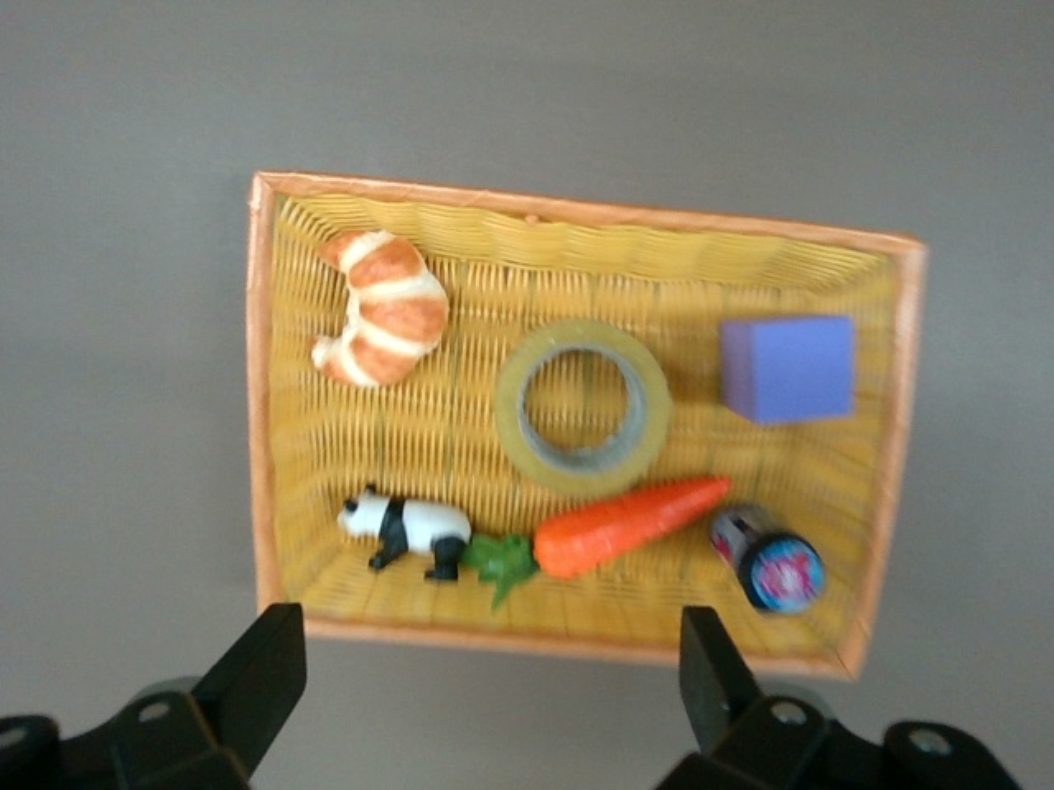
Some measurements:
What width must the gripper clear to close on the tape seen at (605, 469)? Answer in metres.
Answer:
~0.112m.
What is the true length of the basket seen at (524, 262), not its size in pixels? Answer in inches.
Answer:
~15.8in.
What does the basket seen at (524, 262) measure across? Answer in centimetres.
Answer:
~28.0cm.
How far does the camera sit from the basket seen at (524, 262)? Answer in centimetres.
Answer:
~42.4cm.
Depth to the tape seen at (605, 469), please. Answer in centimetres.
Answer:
~40.7cm.
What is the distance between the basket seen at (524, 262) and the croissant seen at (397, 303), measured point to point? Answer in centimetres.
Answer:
~9.2cm.
